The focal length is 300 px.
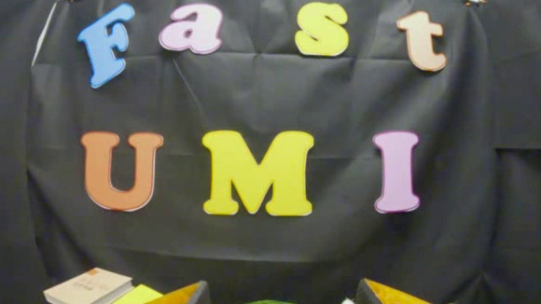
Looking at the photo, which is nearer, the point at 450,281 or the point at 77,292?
the point at 77,292

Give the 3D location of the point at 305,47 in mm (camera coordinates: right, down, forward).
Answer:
(121, -435, 1022)

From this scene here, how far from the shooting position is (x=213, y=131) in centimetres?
98.8

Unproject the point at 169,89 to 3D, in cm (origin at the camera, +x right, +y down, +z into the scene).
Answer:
(-35.9, -25.0, 100.1)

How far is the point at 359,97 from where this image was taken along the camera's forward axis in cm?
99.9

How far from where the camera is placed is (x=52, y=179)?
94.2cm

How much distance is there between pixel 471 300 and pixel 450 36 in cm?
130.9

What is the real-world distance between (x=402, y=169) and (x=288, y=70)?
55.8 cm

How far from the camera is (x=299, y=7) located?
3.409 ft

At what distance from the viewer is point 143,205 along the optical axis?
958mm

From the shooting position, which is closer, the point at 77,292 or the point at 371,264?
the point at 77,292

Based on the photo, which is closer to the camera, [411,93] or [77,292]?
[77,292]

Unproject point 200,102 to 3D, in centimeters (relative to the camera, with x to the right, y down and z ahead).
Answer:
(-24.1, -19.4, 99.4)

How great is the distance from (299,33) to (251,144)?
0.51 m

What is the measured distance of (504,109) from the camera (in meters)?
0.92

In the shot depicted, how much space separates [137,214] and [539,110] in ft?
4.90

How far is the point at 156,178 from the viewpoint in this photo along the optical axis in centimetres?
96.8

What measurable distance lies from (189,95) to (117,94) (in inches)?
11.74

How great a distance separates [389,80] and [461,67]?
1.153ft

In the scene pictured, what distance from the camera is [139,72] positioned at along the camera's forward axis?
100.7cm

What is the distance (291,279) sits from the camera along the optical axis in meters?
0.92
